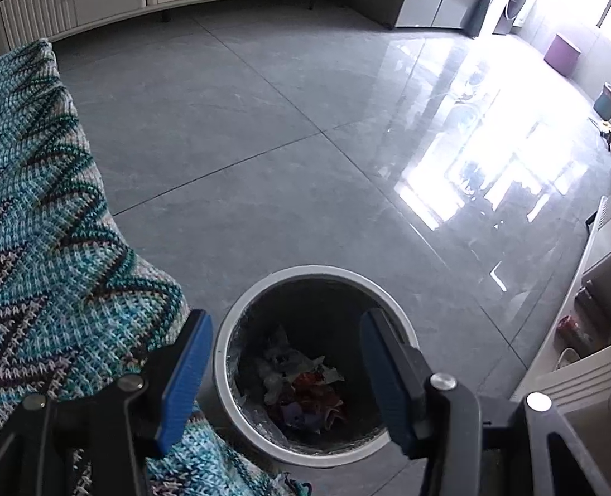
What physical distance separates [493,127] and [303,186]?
3.287ft

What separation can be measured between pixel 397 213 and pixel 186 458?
82.0 centimetres

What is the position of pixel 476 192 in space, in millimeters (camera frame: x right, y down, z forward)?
(555, -171, 1002)

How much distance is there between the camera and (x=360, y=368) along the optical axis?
521mm

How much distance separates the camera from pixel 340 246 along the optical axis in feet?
2.575

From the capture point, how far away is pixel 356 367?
52.5cm

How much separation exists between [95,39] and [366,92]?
3.904 ft

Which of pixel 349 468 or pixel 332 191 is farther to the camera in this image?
pixel 332 191

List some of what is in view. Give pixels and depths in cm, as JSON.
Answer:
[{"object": "bin", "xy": [236, 325], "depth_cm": 38.4}]

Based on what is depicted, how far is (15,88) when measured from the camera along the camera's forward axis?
22.0 cm

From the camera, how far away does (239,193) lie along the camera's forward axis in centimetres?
80.4

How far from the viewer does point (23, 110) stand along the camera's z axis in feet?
0.664

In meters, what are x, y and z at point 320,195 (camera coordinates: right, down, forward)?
(0.037, -0.131, 0.851)

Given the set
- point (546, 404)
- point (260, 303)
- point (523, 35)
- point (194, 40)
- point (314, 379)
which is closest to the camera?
point (546, 404)

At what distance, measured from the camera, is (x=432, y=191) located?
95.0cm

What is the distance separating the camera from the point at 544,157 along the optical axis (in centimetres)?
128.4

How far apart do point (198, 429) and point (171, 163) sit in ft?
2.563

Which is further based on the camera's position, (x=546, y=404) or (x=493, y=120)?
(x=493, y=120)
